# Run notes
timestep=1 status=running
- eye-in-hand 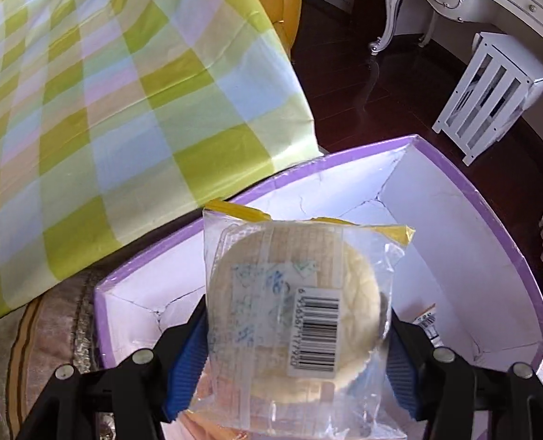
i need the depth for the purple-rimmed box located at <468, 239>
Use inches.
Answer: From where the picture was taken, the purple-rimmed box located at <468, 239> is about 9.2 in away.
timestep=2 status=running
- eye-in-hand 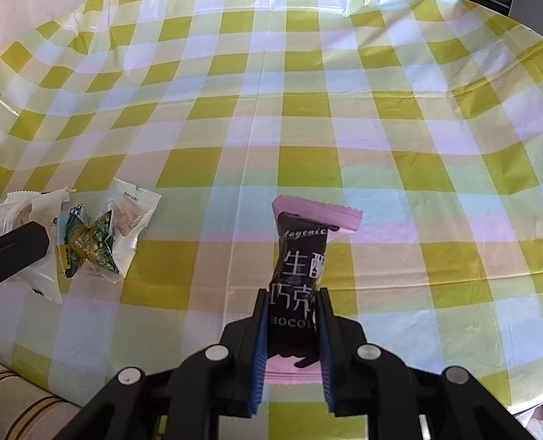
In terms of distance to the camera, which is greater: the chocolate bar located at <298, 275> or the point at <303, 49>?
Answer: Between the chocolate bar located at <298, 275> and the point at <303, 49>, the object deeper in the scene is the point at <303, 49>.
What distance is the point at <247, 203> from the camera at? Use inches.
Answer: The image puts the point at <247, 203> at a depth of 9.3 in.
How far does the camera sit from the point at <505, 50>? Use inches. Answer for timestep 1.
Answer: The camera's distance to the point at <505, 50> comes out to 22.7 in.
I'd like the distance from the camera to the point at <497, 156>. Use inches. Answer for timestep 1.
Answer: The camera's distance to the point at <497, 156> comes out to 39.2 in.
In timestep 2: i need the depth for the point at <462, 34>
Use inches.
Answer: The range from the camera to the point at <462, 34> is 12.1 in.
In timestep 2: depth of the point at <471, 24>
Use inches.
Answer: The point at <471, 24> has a depth from the camera of 11.6 in.
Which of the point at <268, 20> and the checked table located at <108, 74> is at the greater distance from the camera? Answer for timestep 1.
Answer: Depth comparison of the point at <268, 20> and the checked table located at <108, 74>: the farther is the checked table located at <108, 74>.
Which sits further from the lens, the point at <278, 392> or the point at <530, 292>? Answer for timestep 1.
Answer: Of the point at <530, 292> and the point at <278, 392>, the more remote from the camera is the point at <530, 292>.
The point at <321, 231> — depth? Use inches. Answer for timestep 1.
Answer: The point at <321, 231> is at a depth of 4.1 in.
